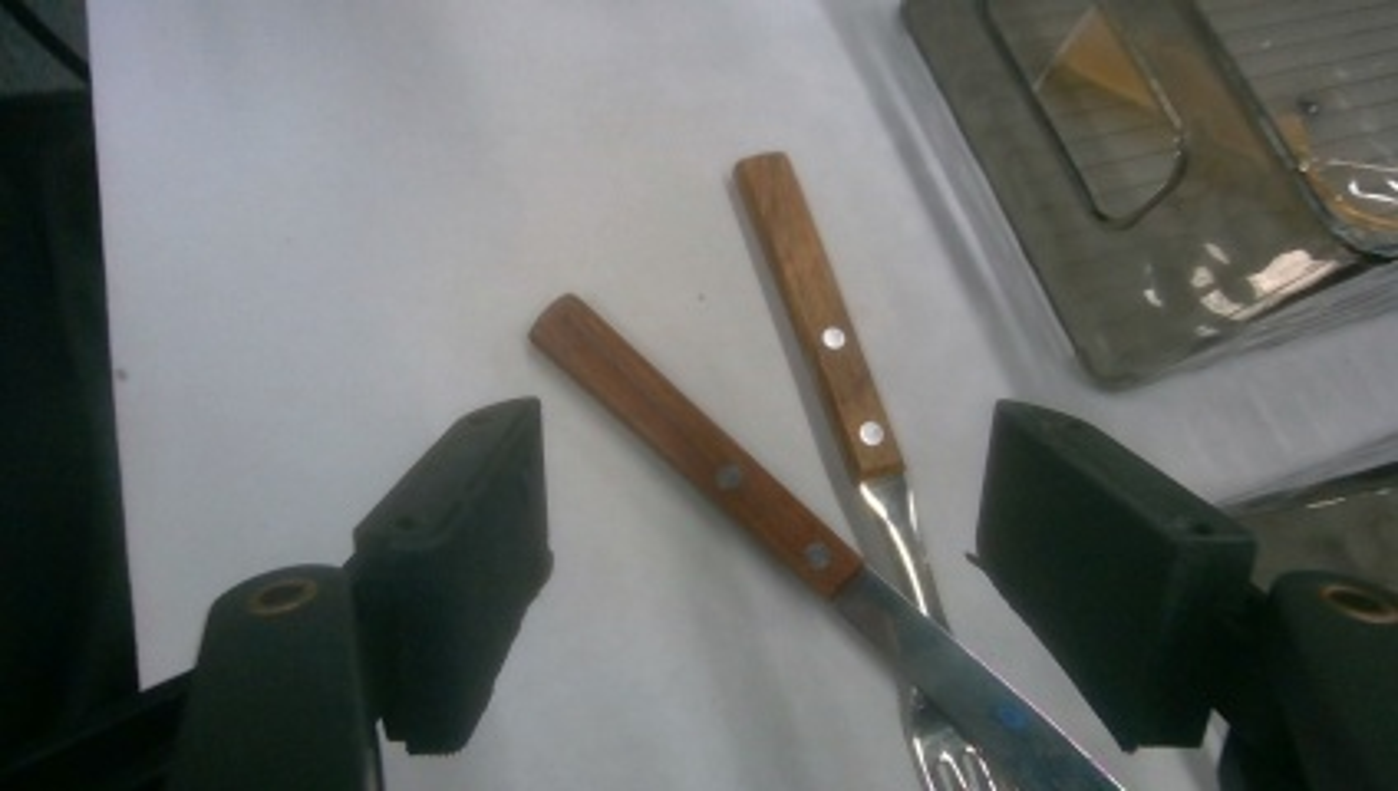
The spot occupied by the wooden handle located at (578, 341) is where the knife located at (1030, 749) needs to end up; what move in the camera's left/right, up/down and forward/back directions gets it there?
Options: 10.5 centimeters left, 9.4 centimeters down, 1.6 centimeters forward | 10.5 centimeters left, 9.4 centimeters up, 1.6 centimeters forward | 10.5 centimeters right, 9.4 centimeters down, 1.6 centimeters forward | 10.5 centimeters right, 9.4 centimeters up, 1.6 centimeters forward
10.5 centimeters left, 9.4 centimeters up, 1.6 centimeters forward
Does the wooden handle stay within the width that fits between gripper fingers opened to 3 centimeters?
Options: No | Yes
Yes
